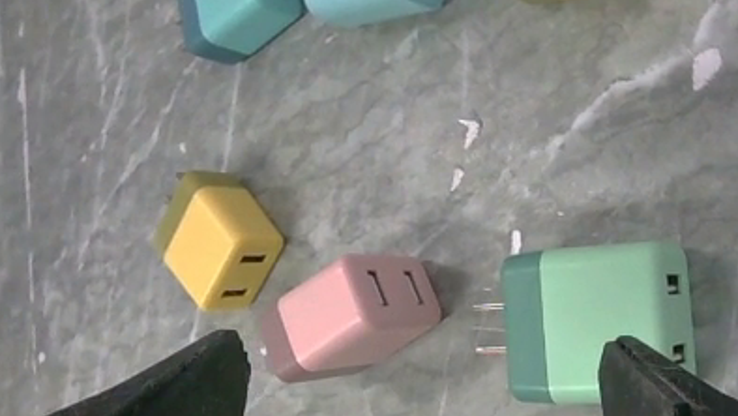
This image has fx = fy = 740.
<question>If I nudge the yellow plug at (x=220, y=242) away from the pale pink cube socket adapter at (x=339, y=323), which way does it travel in the photo, left or right?
Options: right | left</question>
<answer>left</answer>
<question>Would pushing the pale pink cube socket adapter to the right, as seen from the camera, move it toward the yellow plug?
Options: no | yes</question>
<answer>no</answer>
